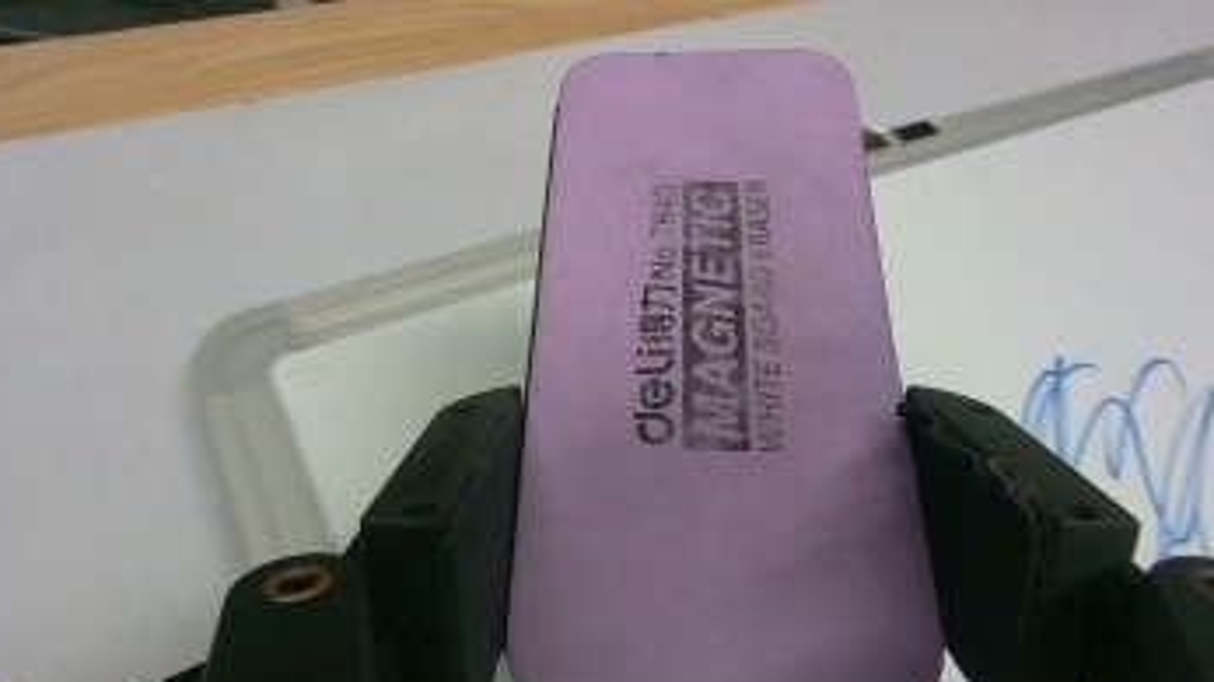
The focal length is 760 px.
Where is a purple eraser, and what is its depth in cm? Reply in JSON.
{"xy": [725, 585], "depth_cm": 8.4}
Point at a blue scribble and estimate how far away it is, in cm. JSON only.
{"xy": [1117, 424], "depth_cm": 21.2}
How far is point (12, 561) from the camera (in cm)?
16.7
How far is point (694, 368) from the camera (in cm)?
9.3
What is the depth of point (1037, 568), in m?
0.070
